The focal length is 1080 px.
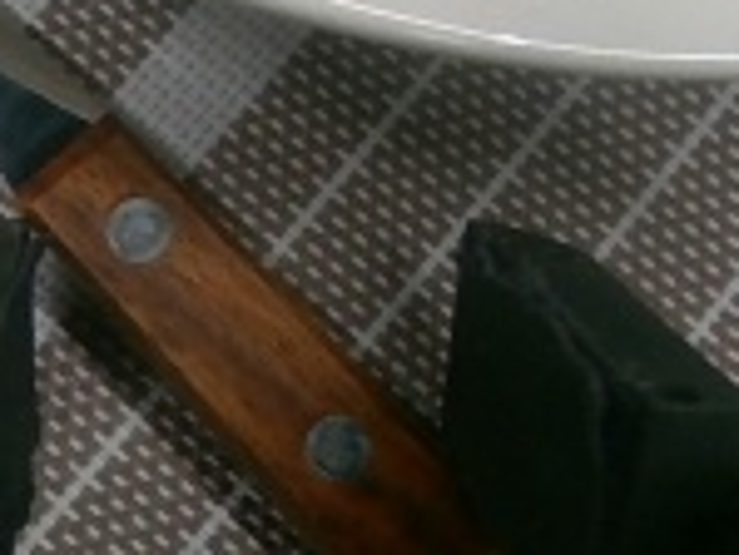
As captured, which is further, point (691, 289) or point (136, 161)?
point (691, 289)

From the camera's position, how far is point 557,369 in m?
0.08

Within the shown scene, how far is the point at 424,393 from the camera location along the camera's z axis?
114 millimetres

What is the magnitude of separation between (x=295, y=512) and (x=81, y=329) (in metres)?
0.03

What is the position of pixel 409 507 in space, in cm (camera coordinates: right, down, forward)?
(0.3, 2.0, 9.3)

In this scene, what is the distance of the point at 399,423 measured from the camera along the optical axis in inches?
3.72

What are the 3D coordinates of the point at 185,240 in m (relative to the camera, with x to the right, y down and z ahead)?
(-0.016, -0.003, 0.092)

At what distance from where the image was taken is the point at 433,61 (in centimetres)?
11.7

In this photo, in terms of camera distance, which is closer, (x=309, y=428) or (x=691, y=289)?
(x=309, y=428)

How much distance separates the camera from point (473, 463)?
0.09 meters

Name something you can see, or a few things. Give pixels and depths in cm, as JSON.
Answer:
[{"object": "fork", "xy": [275, 398], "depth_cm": 9.2}]

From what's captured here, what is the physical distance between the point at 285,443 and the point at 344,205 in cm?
3.1

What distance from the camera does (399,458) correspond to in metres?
0.09

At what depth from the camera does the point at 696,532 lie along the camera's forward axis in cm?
7.5

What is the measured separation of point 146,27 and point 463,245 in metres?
0.04

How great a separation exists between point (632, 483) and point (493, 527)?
0.73 inches

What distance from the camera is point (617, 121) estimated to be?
120 millimetres
